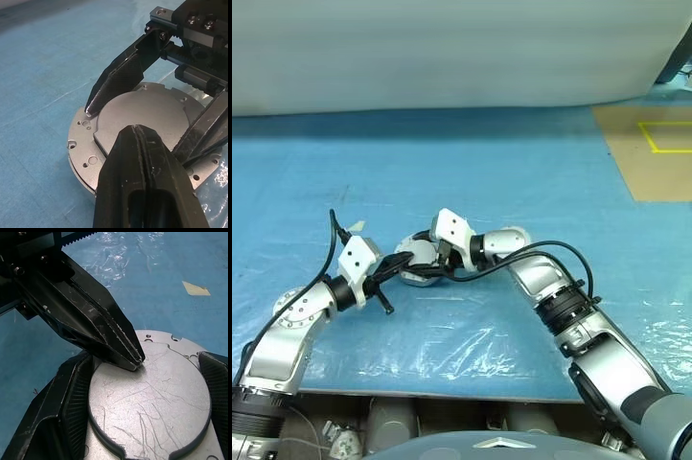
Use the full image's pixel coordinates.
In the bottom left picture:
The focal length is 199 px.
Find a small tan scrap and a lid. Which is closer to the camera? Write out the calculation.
Small tan scrap: at (196, 288), depth ~ 22.8 cm
Lid: at (155, 405), depth ~ 7.7 cm
Compare the depths: 7.7 < 22.8
Answer: lid
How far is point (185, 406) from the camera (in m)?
0.076
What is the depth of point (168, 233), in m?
0.330
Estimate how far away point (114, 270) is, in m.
0.248
